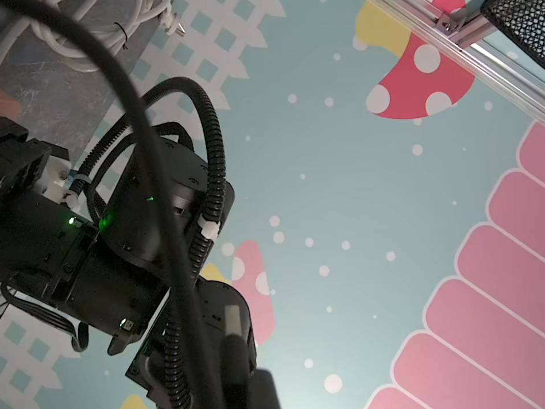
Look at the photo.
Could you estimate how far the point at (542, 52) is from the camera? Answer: 359 millimetres
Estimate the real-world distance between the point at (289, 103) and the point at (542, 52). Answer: 380 millimetres
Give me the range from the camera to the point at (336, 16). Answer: 679 millimetres
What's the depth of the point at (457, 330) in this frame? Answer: 723 millimetres
